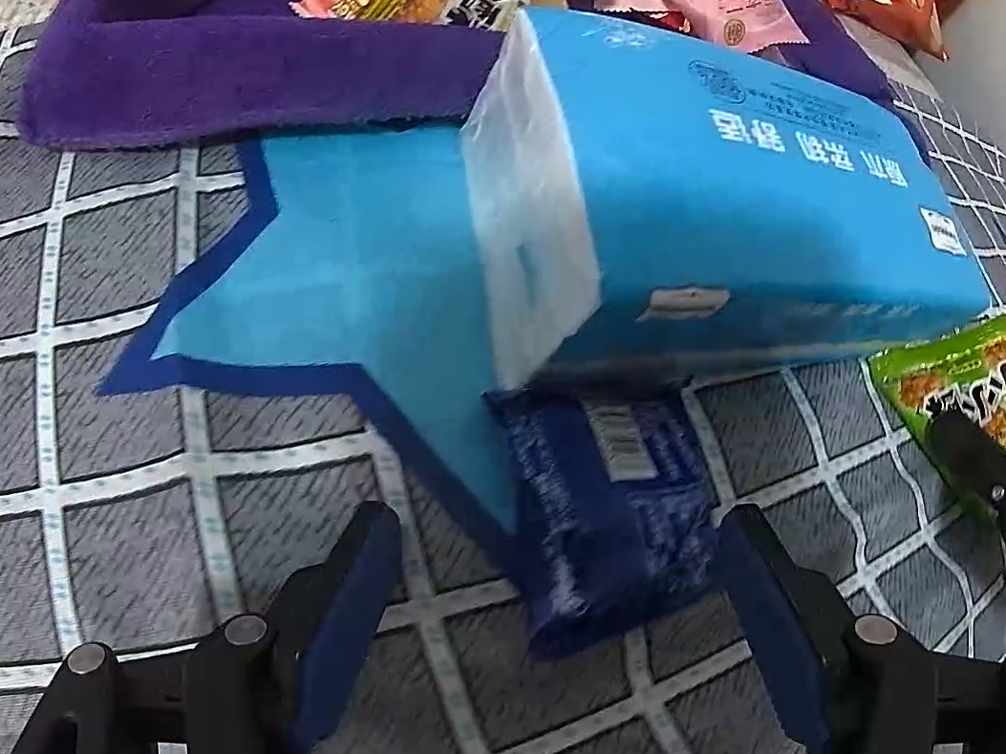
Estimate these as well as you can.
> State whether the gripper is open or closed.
The gripper is open.
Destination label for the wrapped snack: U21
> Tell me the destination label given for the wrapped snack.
The destination label for the wrapped snack is U21.
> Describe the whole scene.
A grey fabric surface with a pale grid pattern and a blue star shape holds a large blue package with white Chinese characters, a small shiny wrapped packet and a green snack bag. Folded purple fabric and more colourful wrappers are at the top. Two dark gripper fingers reach in from the bottom.
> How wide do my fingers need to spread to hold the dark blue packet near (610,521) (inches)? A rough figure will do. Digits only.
2
